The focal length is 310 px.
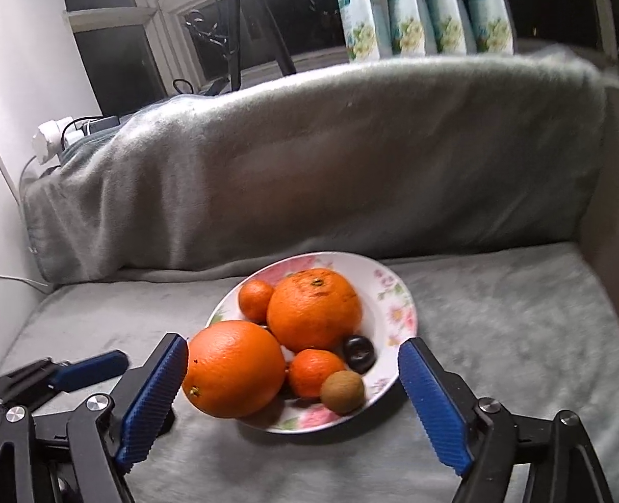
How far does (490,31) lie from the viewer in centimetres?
29.3

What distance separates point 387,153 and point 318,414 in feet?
0.708

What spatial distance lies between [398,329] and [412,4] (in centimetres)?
38.6

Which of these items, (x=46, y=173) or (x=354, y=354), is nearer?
(x=354, y=354)

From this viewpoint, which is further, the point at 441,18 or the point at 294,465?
the point at 441,18

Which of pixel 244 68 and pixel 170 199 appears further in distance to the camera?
pixel 244 68

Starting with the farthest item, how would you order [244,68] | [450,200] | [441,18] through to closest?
[244,68] → [441,18] → [450,200]

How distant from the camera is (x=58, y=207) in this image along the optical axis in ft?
1.197

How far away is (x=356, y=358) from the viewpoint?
8.40 inches

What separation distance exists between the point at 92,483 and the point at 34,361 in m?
0.466

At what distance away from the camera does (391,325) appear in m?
0.234

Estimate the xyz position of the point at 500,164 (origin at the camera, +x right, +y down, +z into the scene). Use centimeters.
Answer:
(17.6, -7.9, 24.1)

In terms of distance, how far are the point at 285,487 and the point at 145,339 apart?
23.1 cm

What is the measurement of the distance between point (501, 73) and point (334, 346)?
26.4 cm

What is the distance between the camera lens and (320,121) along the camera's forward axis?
254mm

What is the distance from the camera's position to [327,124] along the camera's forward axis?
0.835 feet

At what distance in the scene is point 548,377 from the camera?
0.170 m

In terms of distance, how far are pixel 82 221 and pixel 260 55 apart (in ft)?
2.882

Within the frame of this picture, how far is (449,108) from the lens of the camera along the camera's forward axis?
22.5cm

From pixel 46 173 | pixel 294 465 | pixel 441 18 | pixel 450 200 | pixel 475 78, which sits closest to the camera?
pixel 294 465

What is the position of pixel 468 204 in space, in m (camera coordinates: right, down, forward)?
(0.153, -0.046, 0.272)

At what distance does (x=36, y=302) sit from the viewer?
1.392ft

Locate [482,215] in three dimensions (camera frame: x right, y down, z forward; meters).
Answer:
(0.171, -0.035, 0.275)
